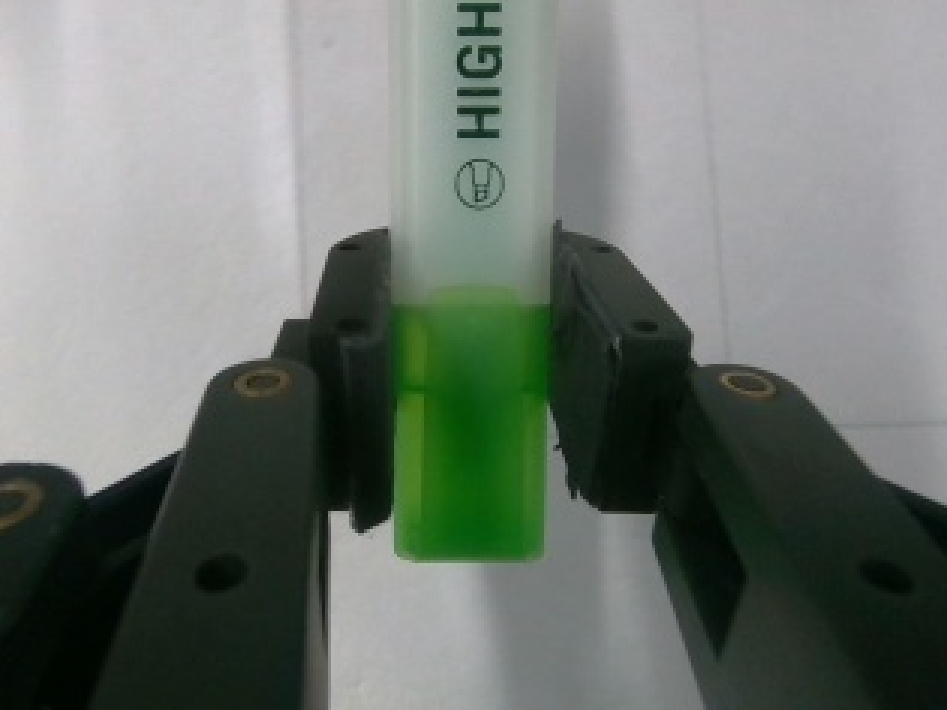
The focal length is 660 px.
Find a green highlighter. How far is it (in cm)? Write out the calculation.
Location: (473, 290)
Edge pixels: (392, 275), (551, 275)
Apparent span = 551 - 392 = 159 px
Real span: about 2.2 cm
Distance from the camera = focal length * real span / apparent span = 660 * 2.2 / 159 = 9.1 cm
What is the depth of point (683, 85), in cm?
14.1
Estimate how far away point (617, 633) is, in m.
0.139
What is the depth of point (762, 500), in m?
0.060
